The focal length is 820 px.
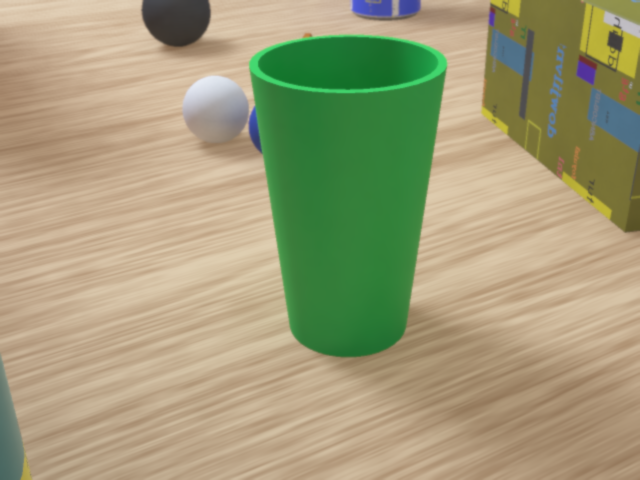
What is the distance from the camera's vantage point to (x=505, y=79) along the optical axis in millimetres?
495

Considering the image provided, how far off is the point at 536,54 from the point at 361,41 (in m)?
0.182

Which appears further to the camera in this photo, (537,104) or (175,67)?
(175,67)

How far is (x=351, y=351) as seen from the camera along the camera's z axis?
30.9 centimetres

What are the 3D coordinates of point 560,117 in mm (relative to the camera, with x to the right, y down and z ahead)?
(128, -65, 437)

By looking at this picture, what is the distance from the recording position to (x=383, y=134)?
0.260m

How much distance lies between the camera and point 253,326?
330 millimetres

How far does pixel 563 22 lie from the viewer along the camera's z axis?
421 millimetres

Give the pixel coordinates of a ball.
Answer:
(215, 109)

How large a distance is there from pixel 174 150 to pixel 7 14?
1.349ft

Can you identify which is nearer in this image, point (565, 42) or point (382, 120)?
point (382, 120)

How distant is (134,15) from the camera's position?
78.7 cm

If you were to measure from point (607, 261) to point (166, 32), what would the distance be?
423 millimetres

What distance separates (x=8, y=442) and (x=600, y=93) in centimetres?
30.9

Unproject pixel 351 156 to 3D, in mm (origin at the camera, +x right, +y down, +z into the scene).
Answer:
(10, -27, 262)

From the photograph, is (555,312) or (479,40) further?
(479,40)

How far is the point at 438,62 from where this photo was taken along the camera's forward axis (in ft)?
0.905

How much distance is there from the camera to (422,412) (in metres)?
0.283
